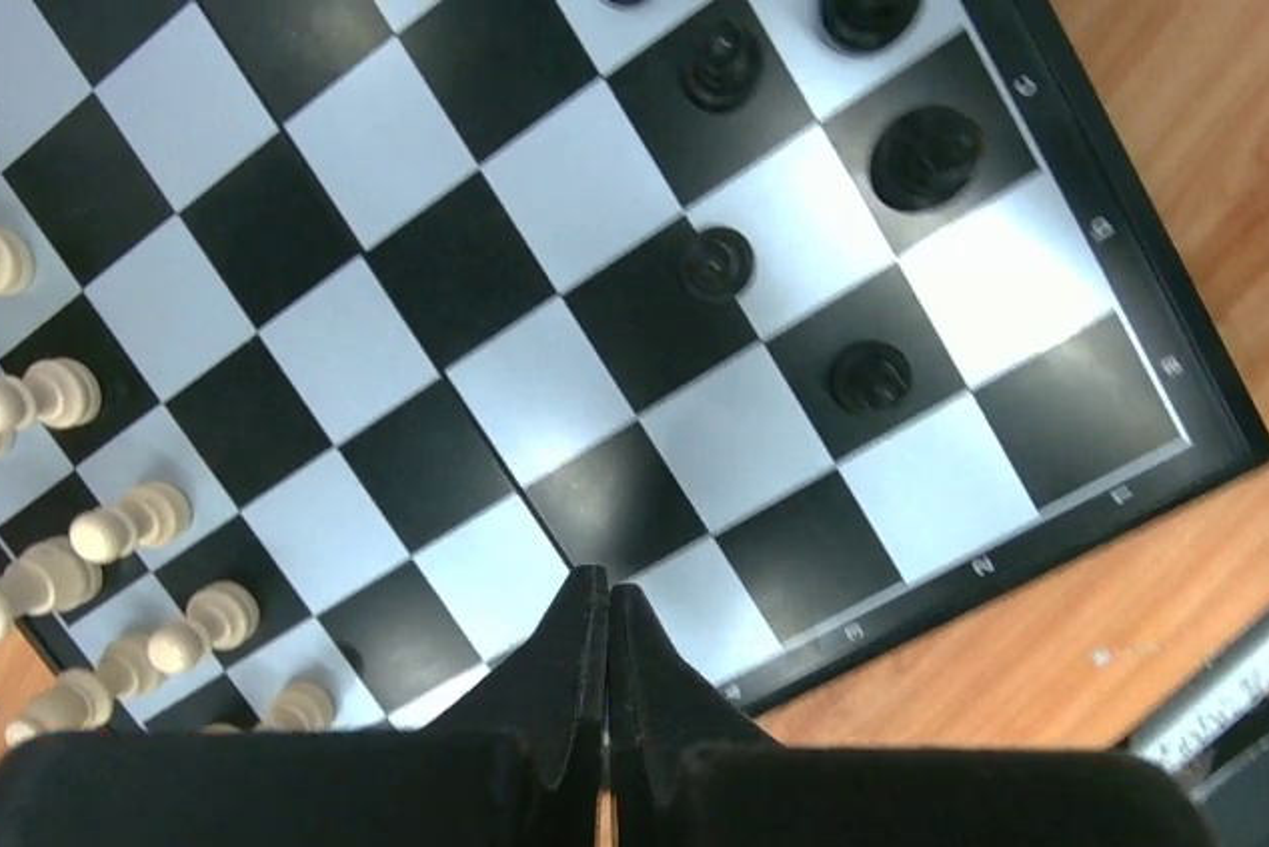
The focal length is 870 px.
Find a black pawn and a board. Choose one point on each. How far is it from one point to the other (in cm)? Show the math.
Black pawn: at (869, 379), depth ≈ 18.0 cm
Board: at (363, 205), depth ≈ 18.8 cm
Difference across the image ≈ 11.5 cm
Depth difference = 18.8 − 18.0 = 0.8 cm
Total distance = √(difference across the image² + depth difference²) = √(11.5² + 0.8²) = 11.5 cm
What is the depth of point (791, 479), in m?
0.191
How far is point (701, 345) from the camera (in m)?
0.186
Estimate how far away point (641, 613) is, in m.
0.121
